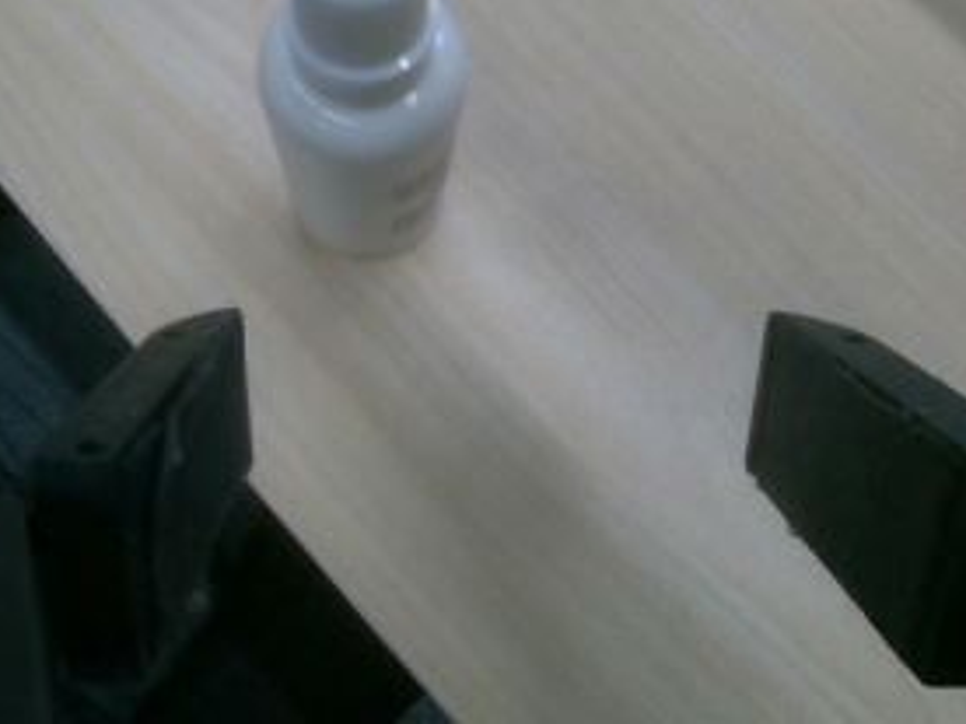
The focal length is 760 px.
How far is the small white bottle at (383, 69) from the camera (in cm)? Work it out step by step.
Actual span ≈ 2.9 cm
Edges: (257, 69), (467, 69)
Apparent span = 467 - 257 = 210 px
Depth = focal length * actual span / apparent span = 760 * 2.9 / 210 = 10.5 cm
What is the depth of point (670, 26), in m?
0.169
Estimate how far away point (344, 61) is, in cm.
9.5
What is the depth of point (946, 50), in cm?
17.2
